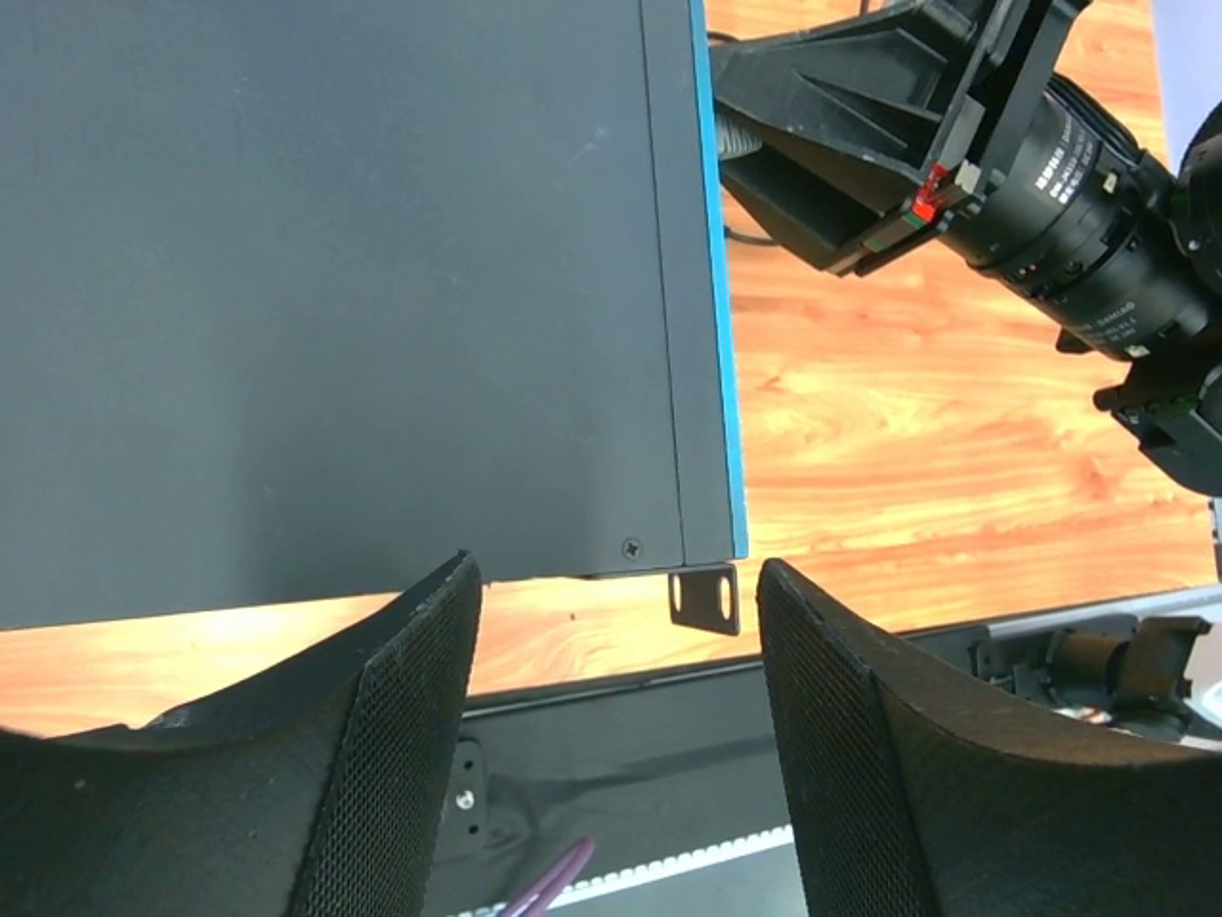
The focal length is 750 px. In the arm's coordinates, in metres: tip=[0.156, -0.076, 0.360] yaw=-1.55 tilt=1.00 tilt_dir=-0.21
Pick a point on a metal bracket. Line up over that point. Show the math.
Metal bracket: pixel (464, 812)
Spot straight below the gripper: (566, 561)
Gap right in the picture ≈ 0.024 m (measured in the arm's xy plane; from this camera angle, the point appears left of the landing spot)
Gap up in the picture ≈ -0.168 m
Picture right, in the arm's axes = (cos(yaw), sin(yaw)) = (cos(-1.55), sin(-1.55)) = (0.021, -1.000)
Picture up, in the arm's axes = (-sin(yaw), cos(yaw)) = (1.000, 0.021)
Move = gap right * picture right + gap up * picture up = 0.024 * (0.021, -1.000) + (-0.168) * (1.000, 0.021) = (-0.167, -0.028) m
Target = tip + move = (0.156, -0.076) + (-0.167, -0.028) = (-0.011, -0.104) m
Distance to move = sqrt((-0.167)^2 + (-0.028)^2) = 0.169 m
Lined up to begin with (within 0.02 m)? 0.169 >= 0.02, so no
